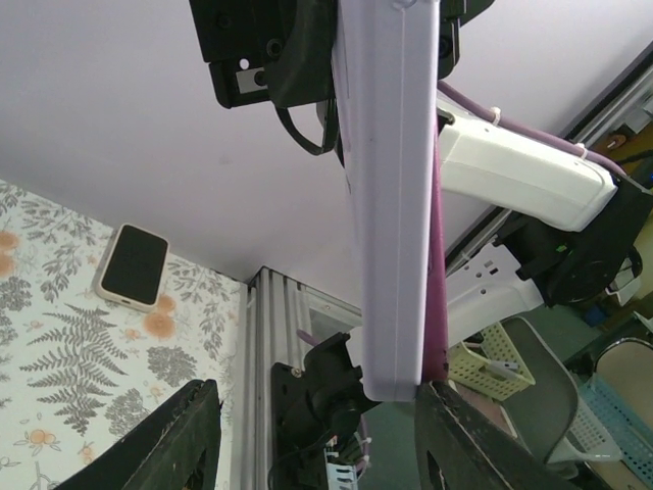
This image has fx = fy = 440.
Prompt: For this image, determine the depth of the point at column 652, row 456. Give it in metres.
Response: Roughly 1.292 metres

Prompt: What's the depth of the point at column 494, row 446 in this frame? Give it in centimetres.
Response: Roughly 6.4 centimetres

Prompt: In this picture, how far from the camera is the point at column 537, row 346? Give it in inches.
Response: Roughly 38.4 inches

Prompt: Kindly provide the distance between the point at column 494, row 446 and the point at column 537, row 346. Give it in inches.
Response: Roughly 40.5 inches

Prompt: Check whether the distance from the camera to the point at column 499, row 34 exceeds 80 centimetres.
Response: No

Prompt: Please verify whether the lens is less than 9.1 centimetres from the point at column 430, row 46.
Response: Yes

